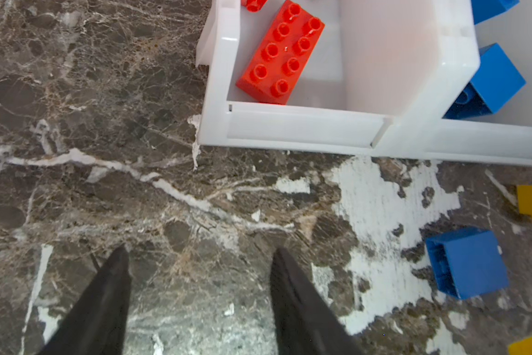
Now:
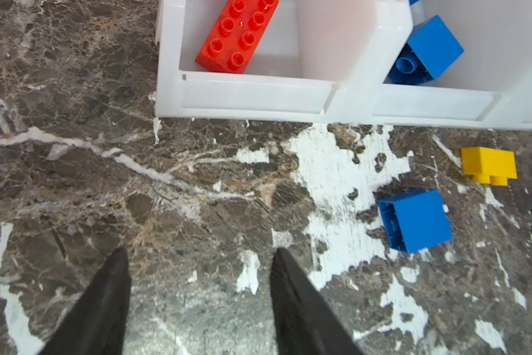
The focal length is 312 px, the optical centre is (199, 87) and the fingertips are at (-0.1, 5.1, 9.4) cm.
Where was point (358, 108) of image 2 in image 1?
[411, 143]
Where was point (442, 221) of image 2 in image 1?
[497, 264]
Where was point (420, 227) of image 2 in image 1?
[473, 271]
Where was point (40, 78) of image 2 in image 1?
[81, 99]
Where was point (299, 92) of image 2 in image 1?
[348, 125]
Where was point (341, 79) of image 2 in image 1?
[394, 113]
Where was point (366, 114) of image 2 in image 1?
[419, 150]
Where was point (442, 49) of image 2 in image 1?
[501, 80]
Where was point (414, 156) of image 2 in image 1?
[465, 191]
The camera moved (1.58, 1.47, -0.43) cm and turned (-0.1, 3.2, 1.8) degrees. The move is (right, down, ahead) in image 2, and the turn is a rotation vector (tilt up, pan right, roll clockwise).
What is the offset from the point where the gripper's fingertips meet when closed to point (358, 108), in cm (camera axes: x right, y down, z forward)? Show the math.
In image 1: (411, 143)
Lens distortion: small
Corrected for the turn = (411, 143) rotated by (0.1, -3.2, -1.8) degrees = (388, 134)
Shift in x = 388 − 358 = 30 px
Pixels from centre = 388 − 199 = 189 px
Depth = (focal length × move right − pixels from centre × move ahead) ÷ shift = (312 × 1.58 − 189 × (-0.43)) ÷ 30 = (492.96 − (-81.27)) ÷ 30 = 574.23 ÷ 30 = 19.1 cm
Right of the camera = (x − centre x) × depth ÷ focal length = (358 − 199) × 19.1 ÷ 312 = 9.7 cm
Down from the camera = (y − centre y) × depth ÷ focal length = (108 − 87) × 19.1 ÷ 312 = 1.3 cm
From the fingertips = (right, down, depth) − fingertips = (9.7, 1.3, 19.1) − (-0.1, 5.1, 9.4) = (9.8, -3.8, 9.7) cm
If I closed now, would that point be between the fingertips? no
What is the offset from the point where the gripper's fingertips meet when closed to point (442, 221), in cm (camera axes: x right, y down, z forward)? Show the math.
In image 1: (497, 264)
Lens distortion: small
Corrected for the turn = (497, 264) rotated by (0.1, -3.2, -1.8) degrees = (470, 246)
Shift in x = 470 − 442 = 28 px
Pixels from centre = 470 − 199 = 271 px
Depth = (focal length × move right − pixels from centre × move ahead) ÷ shift = (312 × 1.58 − 271 × (-0.43)) ÷ 28 = (492.96 − (-116.53)) ÷ 28 = 609.49 ÷ 28 = 21.8 cm
Right of the camera ≈ 17.1 cm
Down from the camera ≈ 8.8 cm
From the fingertips = (right, down, depth) − fingertips = (17.1, 8.8, 21.8) − (-0.1, 5.1, 9.4) = (17.2, 3.7, 12.4) cm
If I closed now, would that point be between the fingertips? no
